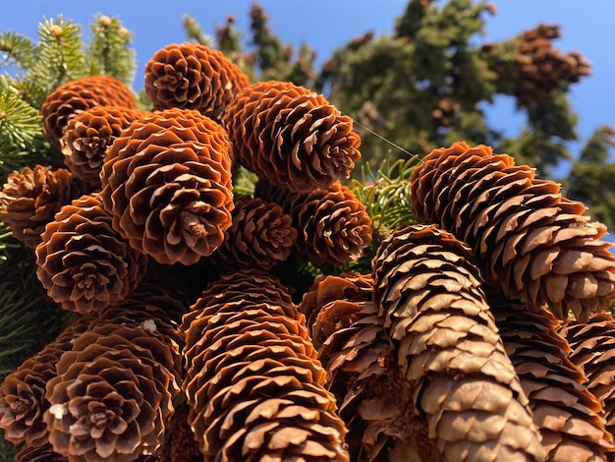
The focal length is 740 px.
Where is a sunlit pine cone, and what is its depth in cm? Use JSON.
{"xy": [451, 347], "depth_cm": 23.6}
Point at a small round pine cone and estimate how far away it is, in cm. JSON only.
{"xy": [171, 185], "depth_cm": 25.6}
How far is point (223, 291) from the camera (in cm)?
28.0
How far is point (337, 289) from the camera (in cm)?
28.5
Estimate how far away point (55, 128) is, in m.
0.335
